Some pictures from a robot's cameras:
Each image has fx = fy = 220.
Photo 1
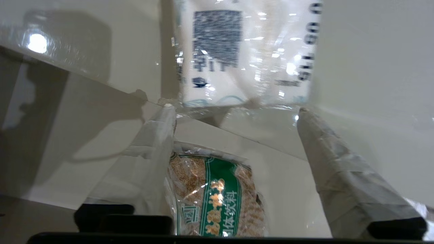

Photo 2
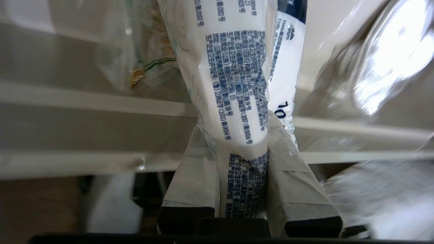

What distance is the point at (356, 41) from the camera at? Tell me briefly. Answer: Roughly 47.0 centimeters.
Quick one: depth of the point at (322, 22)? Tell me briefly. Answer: Depth: 45.2 centimeters.
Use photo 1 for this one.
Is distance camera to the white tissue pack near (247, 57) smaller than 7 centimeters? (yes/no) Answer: no
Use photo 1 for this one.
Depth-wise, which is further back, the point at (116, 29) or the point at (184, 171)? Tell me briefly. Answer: The point at (184, 171).
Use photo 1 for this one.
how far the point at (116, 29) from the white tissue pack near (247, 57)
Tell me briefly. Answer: About 10.7 centimeters, straight-line.
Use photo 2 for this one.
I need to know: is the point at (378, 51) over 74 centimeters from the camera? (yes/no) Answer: no
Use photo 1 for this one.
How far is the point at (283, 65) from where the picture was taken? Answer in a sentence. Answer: The point at (283, 65) sits about 15.7 centimeters away.
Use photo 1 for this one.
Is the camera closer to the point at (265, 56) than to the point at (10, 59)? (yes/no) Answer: yes
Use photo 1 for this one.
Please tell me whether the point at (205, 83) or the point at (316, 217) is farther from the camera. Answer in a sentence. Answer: That's the point at (316, 217).
